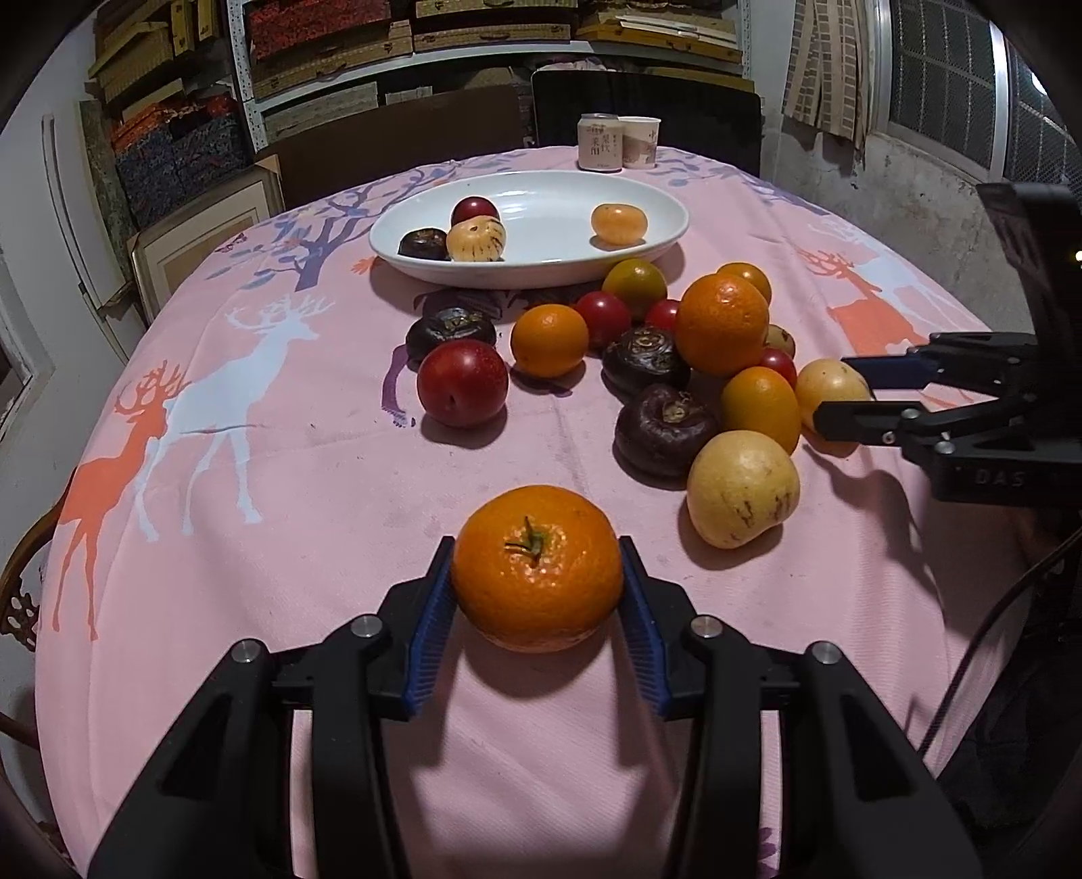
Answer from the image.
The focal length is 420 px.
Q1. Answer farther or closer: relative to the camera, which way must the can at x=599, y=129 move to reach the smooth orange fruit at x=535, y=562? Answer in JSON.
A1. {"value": "closer"}

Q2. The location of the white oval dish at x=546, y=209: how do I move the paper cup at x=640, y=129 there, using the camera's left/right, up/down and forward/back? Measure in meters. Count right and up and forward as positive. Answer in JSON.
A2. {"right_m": -0.144, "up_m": -0.232, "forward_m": -0.104}

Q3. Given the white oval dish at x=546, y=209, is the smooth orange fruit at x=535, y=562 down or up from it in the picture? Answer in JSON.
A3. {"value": "down"}

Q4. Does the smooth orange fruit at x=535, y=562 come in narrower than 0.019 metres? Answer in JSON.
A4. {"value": false}

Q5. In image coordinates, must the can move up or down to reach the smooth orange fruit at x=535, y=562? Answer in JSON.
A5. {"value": "down"}

